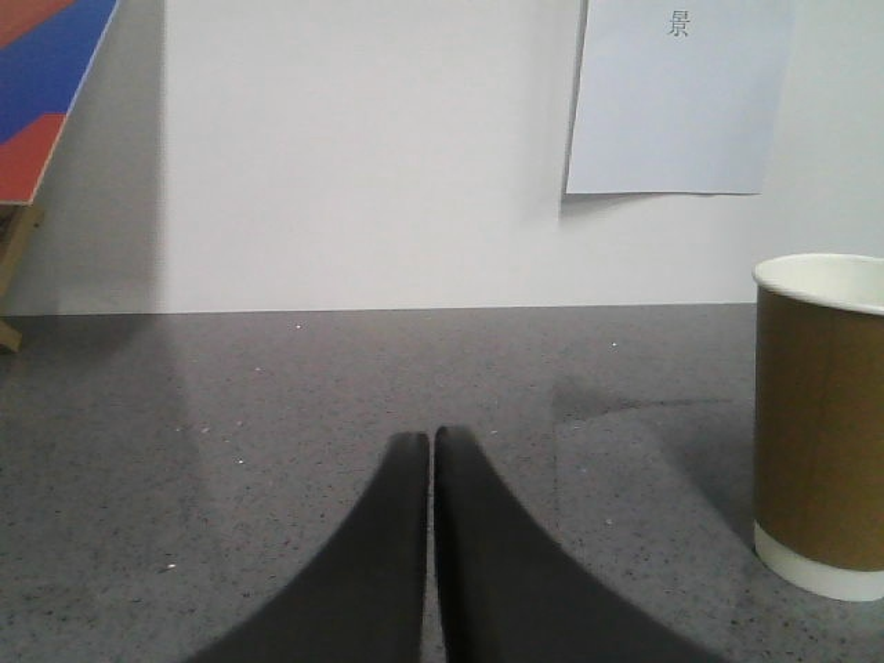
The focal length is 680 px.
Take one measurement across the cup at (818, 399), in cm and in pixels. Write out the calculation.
Physical span ≈ 15.1 cm
Edges: (818, 253), (818, 594)
Span in pixels = 594 - 253 = 341 px
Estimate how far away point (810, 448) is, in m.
0.280
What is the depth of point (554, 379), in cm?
52.4
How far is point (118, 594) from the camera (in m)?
0.294
